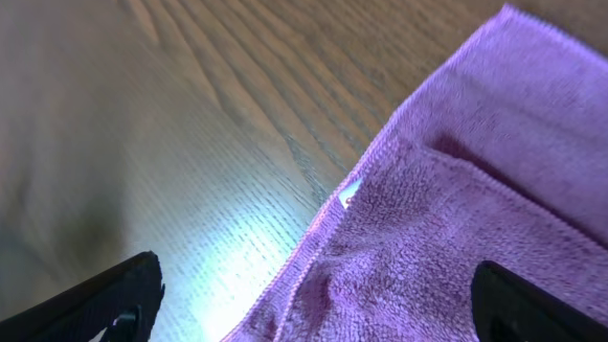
Input: how much to nudge the hand left or right for the purple cloth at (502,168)
In centimetres, please. Roughly is fine. Digits only. Use signs: + is right.
Output: 9
